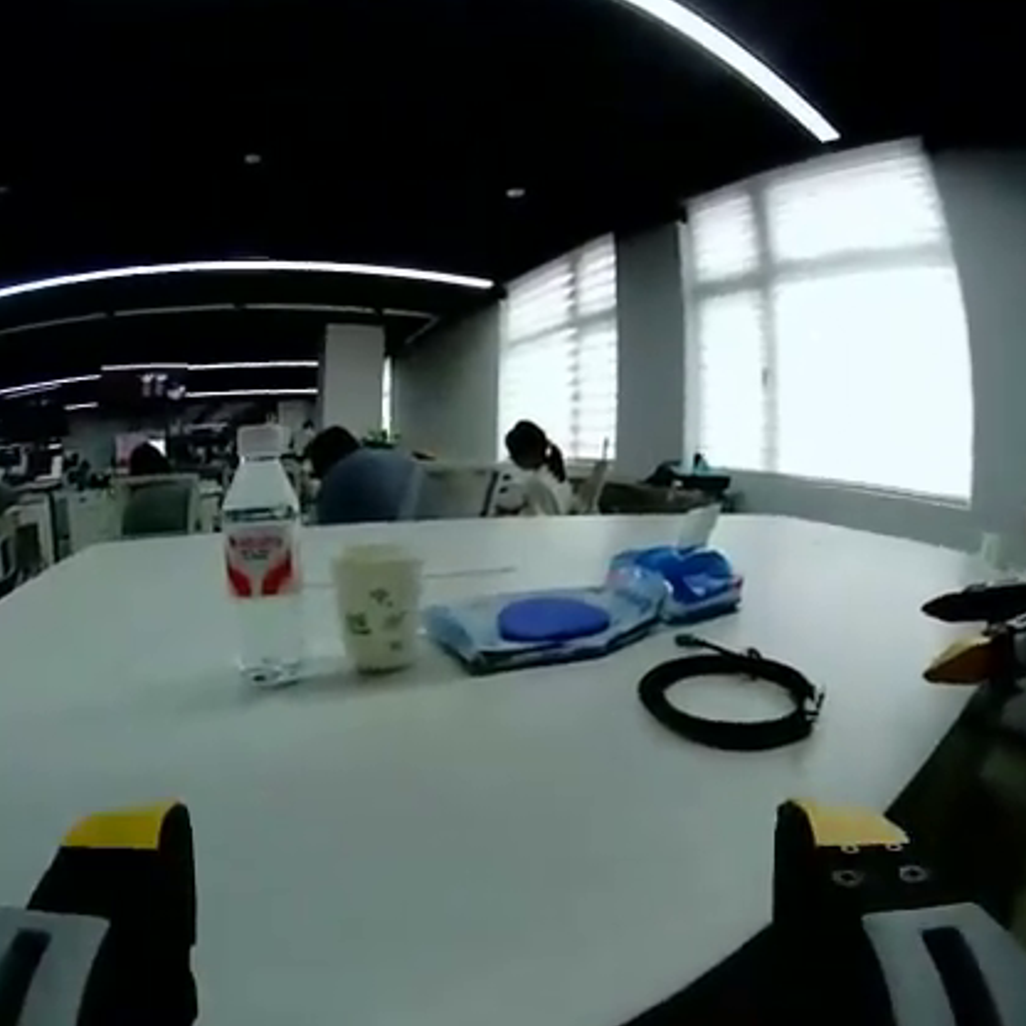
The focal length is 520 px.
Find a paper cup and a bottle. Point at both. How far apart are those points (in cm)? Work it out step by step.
Paper cup: at (376, 578), depth ≈ 34.9 cm
Bottle: at (262, 521), depth ≈ 31.3 cm
Difference across the image ≈ 7.8 cm
Depth difference = 34.9 − 31.3 = 3.6 cm
Straight-line distance = √(difference across the image² + depth difference²) = √(7.8² + 3.6²) = 8.6 cm
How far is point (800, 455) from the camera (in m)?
2.254
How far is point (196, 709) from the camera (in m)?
0.297
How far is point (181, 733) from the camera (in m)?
0.265
